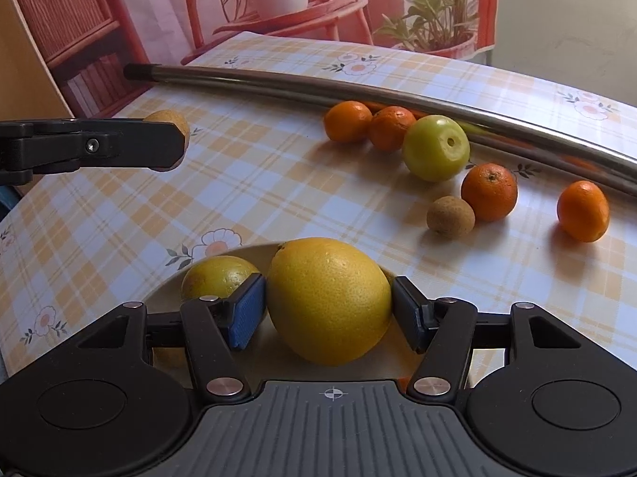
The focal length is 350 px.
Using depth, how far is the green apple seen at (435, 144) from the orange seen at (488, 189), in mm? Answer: 46 mm
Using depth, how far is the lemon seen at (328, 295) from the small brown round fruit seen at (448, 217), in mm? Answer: 111 mm
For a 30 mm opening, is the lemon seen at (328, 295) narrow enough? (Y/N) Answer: N
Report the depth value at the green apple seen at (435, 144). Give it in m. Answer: 0.221 m
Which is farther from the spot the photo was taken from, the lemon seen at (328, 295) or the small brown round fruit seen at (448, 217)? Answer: The small brown round fruit
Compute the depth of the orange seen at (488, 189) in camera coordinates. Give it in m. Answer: 0.200 m
